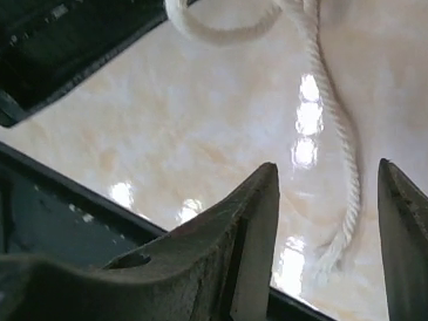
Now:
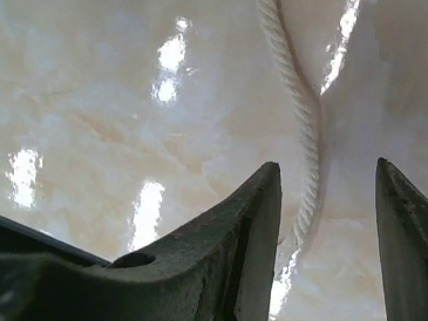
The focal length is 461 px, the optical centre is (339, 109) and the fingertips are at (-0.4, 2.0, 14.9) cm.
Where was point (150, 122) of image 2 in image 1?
[243, 147]
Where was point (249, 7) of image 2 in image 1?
[302, 56]
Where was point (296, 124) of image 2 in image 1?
[338, 141]
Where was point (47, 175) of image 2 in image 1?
[179, 190]
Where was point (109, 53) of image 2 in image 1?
[216, 98]
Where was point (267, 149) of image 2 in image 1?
[321, 163]
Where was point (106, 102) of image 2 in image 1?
[215, 134]
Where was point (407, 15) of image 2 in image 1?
[412, 53]
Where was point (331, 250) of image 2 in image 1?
[376, 247]
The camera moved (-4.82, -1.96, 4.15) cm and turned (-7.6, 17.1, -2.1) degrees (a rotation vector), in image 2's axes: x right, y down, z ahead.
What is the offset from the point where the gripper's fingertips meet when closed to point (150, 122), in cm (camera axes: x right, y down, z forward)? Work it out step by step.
Same point in image 1: (243, 147)
Lens distortion: small
Without the rotation = (243, 147) rotated by (7.6, -17.1, 2.1) degrees = (85, 79)
Parallax in x = 85 - 150 = -65 px
Pixels from centre = 85 - 339 = -254 px
Depth = (focal length * move right - pixels from centre * move ahead) / parallax = (461 * (-4.82) - (-254) * 4.15) / (-65) = (-2222.02 - (-1054.1)) / (-65) = -1167.92 / (-65) = 18.0 cm
Right of the camera = (x - centre x) * depth / focal length = (150 - 339) * 18.0 / 461 = -7.4 cm
Down from the camera = (y - centre y) * depth / focal length = (122 - 109) * 18.0 / 461 = 0.5 cm
From the fingertips = (right, down, depth) - fingertips = (-7.4, 0.5, 18.0) - (-0.4, 2.0, 14.9) = (-7.0, -1.5, 3.1) cm
Would the fingertips close on that exact spot? no
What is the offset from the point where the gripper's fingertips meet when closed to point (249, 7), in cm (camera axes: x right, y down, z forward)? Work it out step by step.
Same point in image 1: (302, 56)
Lens distortion: small
Without the rotation = (302, 56) rotated by (7.6, -17.1, 2.1) degrees = (156, -18)
Parallax in x = 156 - 249 = -93 px
Pixels from centre = 156 - 339 = -183 px
Depth = (focal length * move right - pixels from centre * move ahead) / parallax = (461 * (-4.82) - (-183) * 4.15) / (-93) = (-2222.02 - (-759.45)) / (-93) = -1462.57 / (-93) = 15.7 cm
Right of the camera = (x - centre x) * depth / focal length = (249 - 339) * 15.7 / 461 = -3.1 cm
Down from the camera = (y - centre y) * depth / focal length = (7 - 109) * 15.7 / 461 = -3.5 cm
From the fingertips = (right, down, depth) - fingertips = (-3.1, -3.5, 15.7) - (-0.4, 2.0, 14.9) = (-2.7, -5.5, 0.8) cm
Would the fingertips close on that exact spot? no
